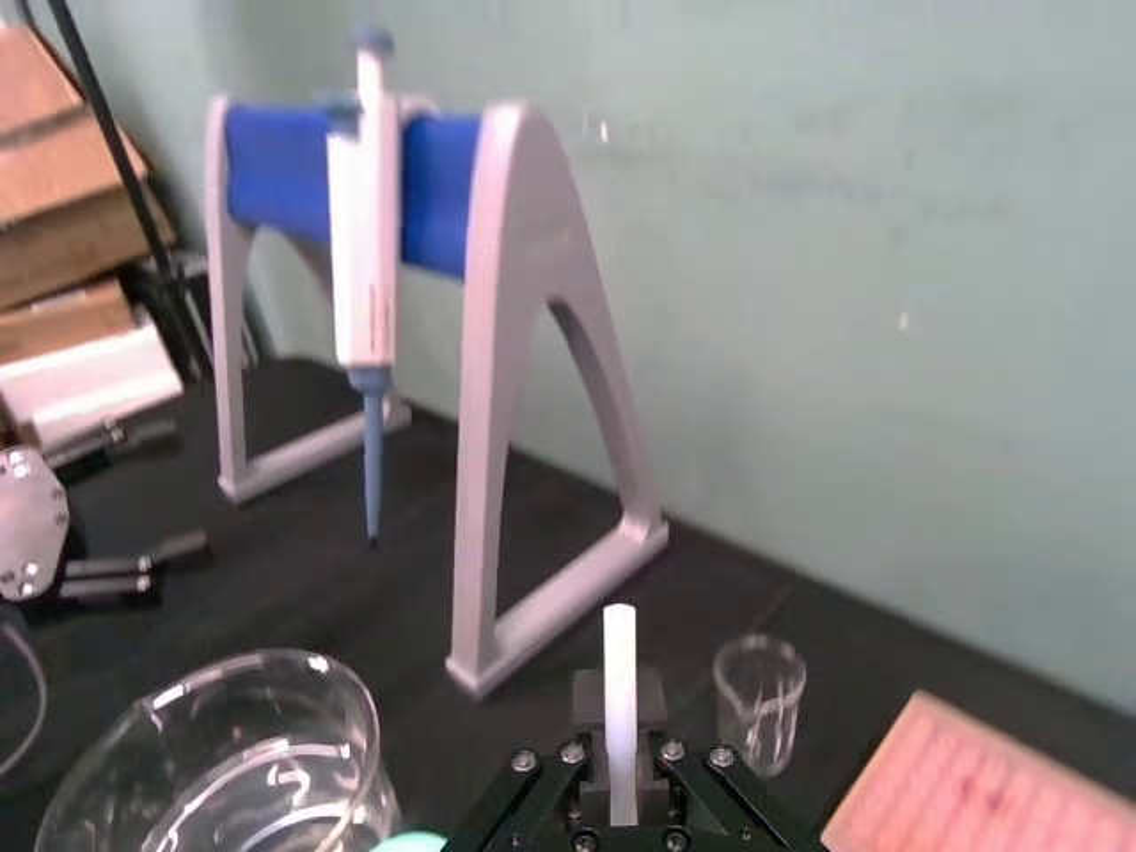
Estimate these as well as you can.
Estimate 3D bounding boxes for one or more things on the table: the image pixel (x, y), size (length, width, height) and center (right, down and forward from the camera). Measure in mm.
- small clear cup: [760, 680], [39, 38, 50], [88, 130, 318] mm

